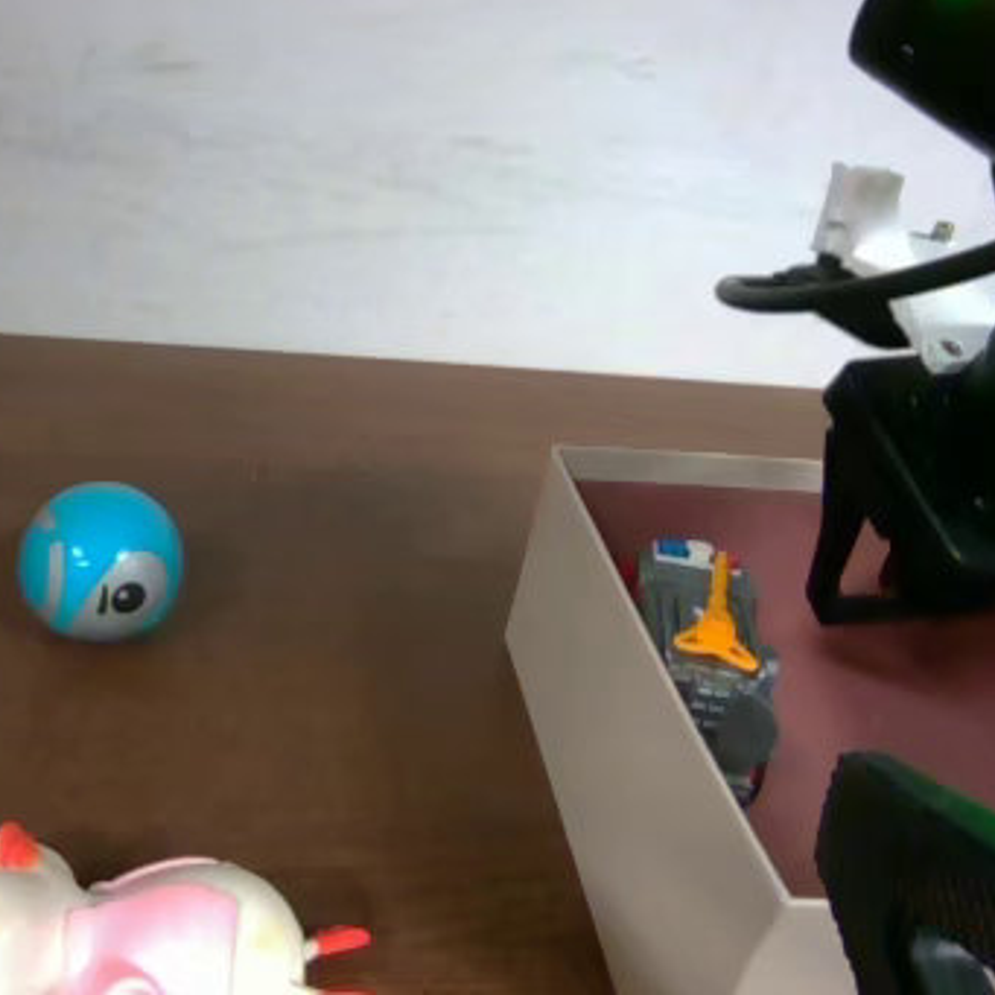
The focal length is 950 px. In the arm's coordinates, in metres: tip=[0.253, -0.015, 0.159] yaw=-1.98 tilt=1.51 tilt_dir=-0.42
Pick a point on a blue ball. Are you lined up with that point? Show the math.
Blue ball: at (100, 564)
Where the gripper would land if lowered vertically: below the picture
Offset right in the picture ~ -0.082 m
Offset up in the picture ~ 0.206 m
Picture right, in the arm's axes = (cos(yaw), sin(yaw)) = (cos(-1.98), sin(-1.98)) = (-0.398, -0.917)
Picture up, in the arm's axes = (-sin(yaw), cos(yaw)) = (0.917, -0.398)
Move = offset right * picture right + offset up * picture up = -0.082 * (-0.398, -0.917) + 0.206 * (0.917, -0.398) = (0.222, -0.007) m
Target = tip + move = (0.253, -0.015) + (0.222, -0.007) = (0.475, -0.022) m
Distance to move = sqrt(0.222**2 + (-0.007)**2) = 0.222 m
Lined up (within 0.02 m)? 0.222 >= 0.02, so no
